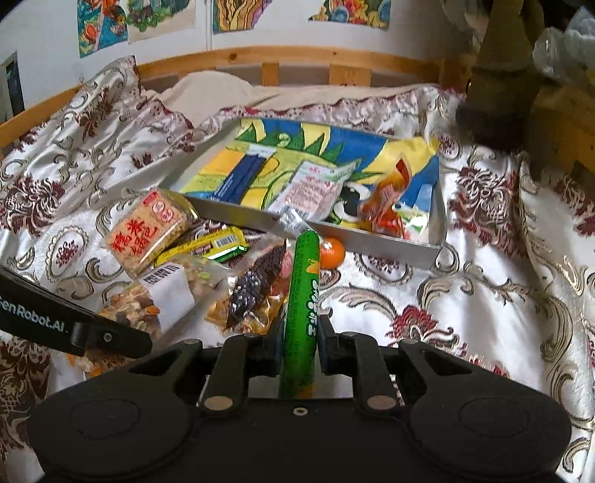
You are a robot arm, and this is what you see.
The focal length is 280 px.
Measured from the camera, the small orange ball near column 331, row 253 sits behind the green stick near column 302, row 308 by 13 cm.
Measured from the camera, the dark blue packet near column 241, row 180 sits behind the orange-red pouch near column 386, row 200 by 12 cm.
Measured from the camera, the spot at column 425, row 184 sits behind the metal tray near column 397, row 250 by 9 cm.
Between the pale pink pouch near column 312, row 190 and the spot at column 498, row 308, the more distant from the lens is the pale pink pouch near column 312, row 190.
